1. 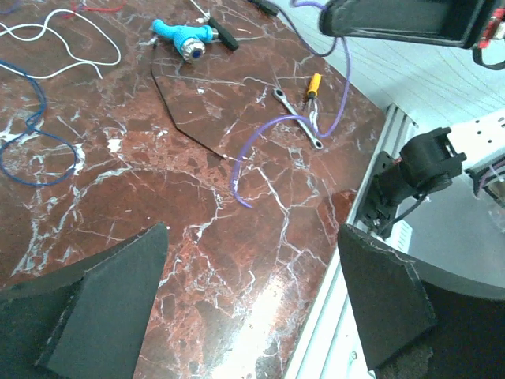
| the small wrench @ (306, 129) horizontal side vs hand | Right |
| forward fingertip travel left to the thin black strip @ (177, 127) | 26.0cm |
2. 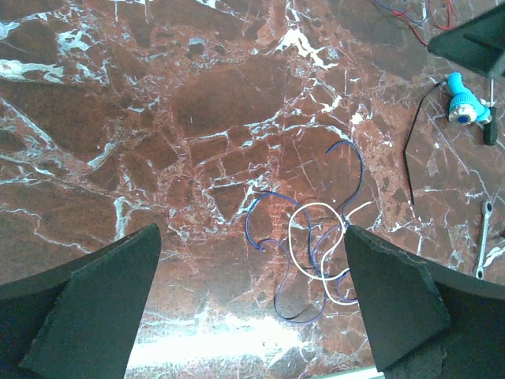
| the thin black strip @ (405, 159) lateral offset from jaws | Right 23.0cm |
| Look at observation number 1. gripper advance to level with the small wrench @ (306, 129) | 35.3cm |
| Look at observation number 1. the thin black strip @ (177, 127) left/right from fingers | Left 10.0cm |
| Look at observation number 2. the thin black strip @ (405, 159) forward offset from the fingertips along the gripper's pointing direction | 24.1cm |
